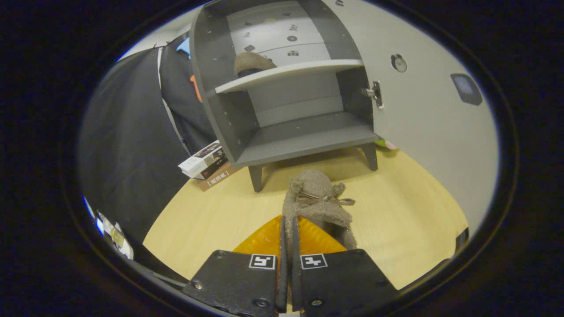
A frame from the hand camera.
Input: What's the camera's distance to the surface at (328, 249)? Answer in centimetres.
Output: ~8.1 cm
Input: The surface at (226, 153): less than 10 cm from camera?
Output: Nope
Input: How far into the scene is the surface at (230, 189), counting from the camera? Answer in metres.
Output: ~0.465 m
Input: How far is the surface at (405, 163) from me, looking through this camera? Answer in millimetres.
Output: ~341 mm
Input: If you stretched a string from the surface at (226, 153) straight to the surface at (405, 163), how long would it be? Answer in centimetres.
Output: ~51.4 cm
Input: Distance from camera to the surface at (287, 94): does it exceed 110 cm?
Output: Nope
